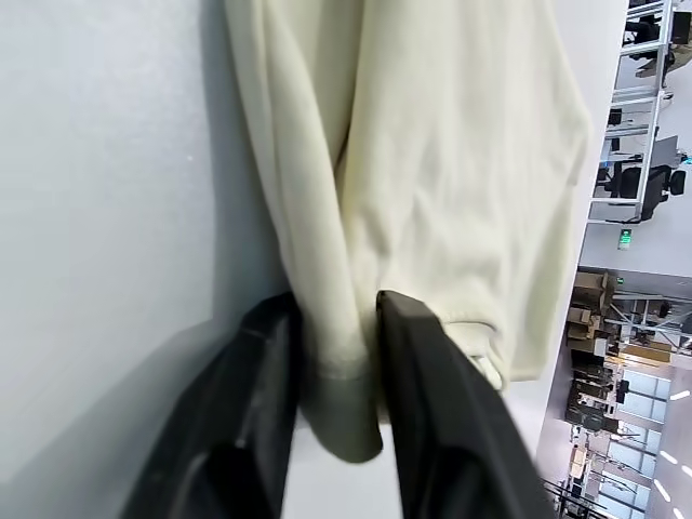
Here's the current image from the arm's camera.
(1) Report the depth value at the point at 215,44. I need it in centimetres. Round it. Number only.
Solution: 7
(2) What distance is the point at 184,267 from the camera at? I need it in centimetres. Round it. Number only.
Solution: 7
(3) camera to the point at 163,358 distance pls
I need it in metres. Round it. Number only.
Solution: 0.07
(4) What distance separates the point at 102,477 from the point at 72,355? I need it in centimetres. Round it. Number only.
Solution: 3
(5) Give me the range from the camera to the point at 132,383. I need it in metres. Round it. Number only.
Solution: 0.07
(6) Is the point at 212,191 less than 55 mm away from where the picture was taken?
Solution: Nope.
